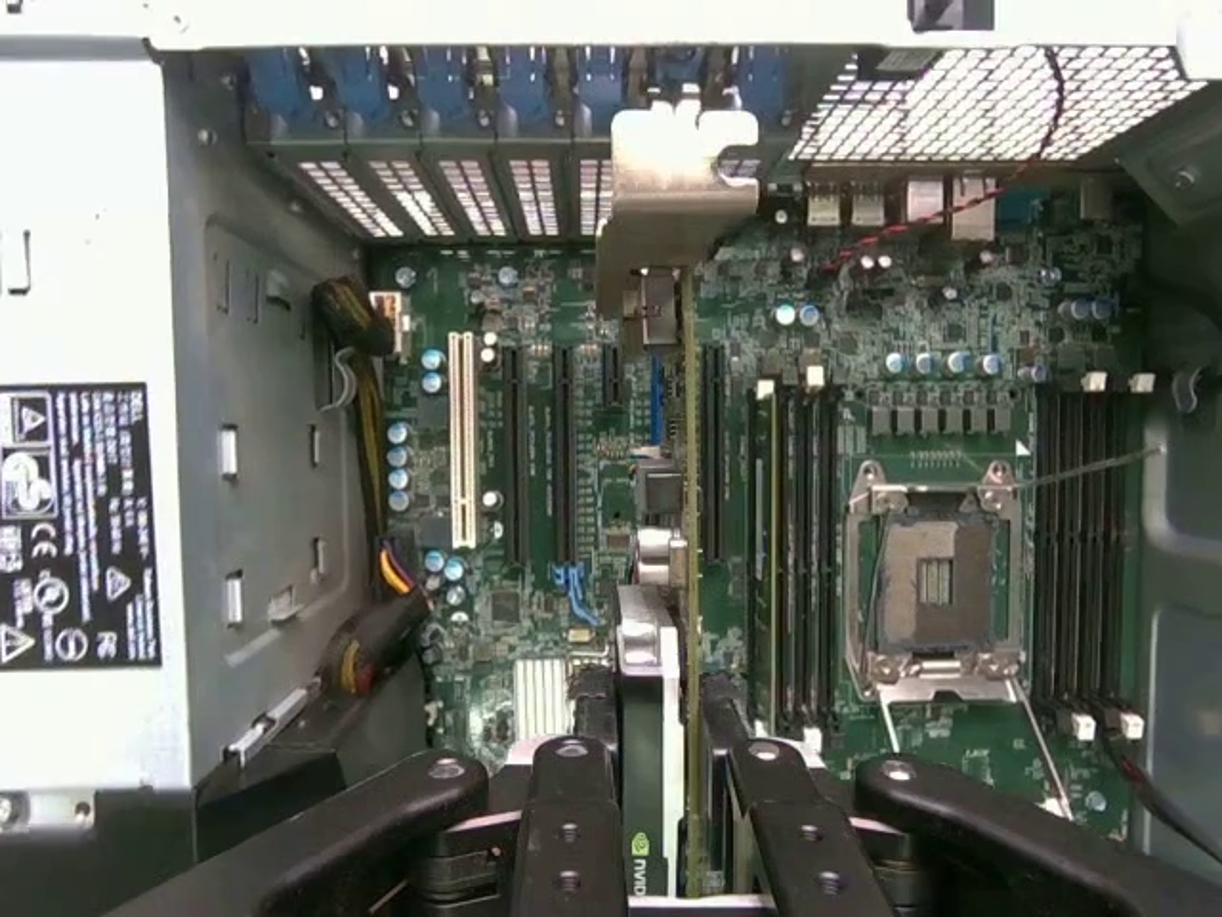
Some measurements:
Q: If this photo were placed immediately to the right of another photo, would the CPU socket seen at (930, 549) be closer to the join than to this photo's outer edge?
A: No
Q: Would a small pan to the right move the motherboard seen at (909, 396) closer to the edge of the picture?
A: No
